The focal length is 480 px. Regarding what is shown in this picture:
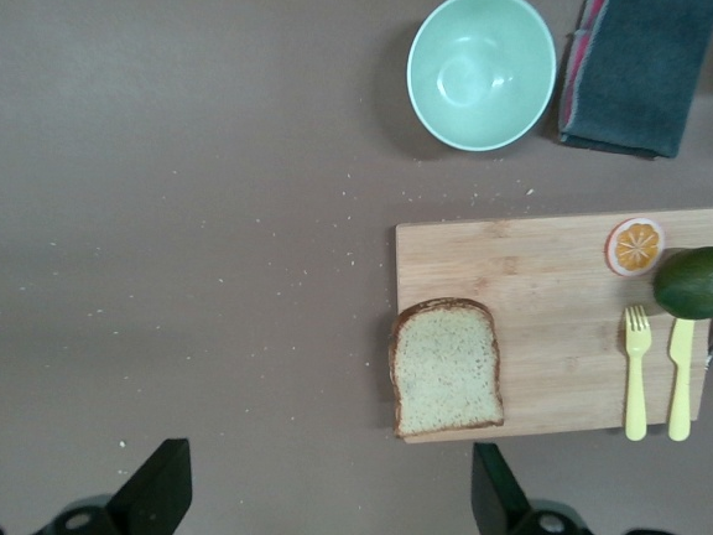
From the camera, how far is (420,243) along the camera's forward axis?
1.510ft

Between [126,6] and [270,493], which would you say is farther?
[270,493]

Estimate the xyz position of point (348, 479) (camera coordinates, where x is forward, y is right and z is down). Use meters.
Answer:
(0.541, -0.009, 0.243)

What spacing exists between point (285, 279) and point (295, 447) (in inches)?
7.68

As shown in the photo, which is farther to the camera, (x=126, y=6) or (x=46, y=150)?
(x=46, y=150)

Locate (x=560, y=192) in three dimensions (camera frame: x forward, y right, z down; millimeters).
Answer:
(463, 199, -73)

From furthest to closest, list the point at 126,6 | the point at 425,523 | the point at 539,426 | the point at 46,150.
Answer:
the point at 425,523, the point at 539,426, the point at 46,150, the point at 126,6

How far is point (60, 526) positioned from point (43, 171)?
436 mm

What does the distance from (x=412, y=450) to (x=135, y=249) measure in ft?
1.191

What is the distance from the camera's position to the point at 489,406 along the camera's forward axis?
0.486 metres

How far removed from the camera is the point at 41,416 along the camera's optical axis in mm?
512

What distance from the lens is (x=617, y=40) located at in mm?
414

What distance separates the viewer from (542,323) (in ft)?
1.587

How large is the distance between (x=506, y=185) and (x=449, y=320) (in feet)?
0.464

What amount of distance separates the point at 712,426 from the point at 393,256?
1.389 feet

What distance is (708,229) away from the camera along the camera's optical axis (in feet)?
1.509

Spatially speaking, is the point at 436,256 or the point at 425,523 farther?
the point at 425,523

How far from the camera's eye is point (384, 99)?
43.8cm

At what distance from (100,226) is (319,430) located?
306 mm

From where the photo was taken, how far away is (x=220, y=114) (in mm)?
438

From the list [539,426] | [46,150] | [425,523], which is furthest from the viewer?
[425,523]

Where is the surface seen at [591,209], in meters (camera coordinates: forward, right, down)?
(0.468, 0.232, -0.057)

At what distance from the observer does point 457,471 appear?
0.542m
